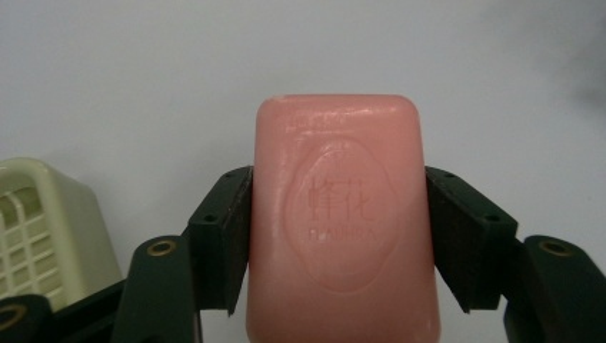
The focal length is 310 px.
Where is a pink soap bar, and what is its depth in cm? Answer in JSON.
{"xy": [342, 280], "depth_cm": 7.0}
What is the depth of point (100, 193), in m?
0.17
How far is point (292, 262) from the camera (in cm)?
7.1
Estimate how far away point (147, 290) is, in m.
0.05
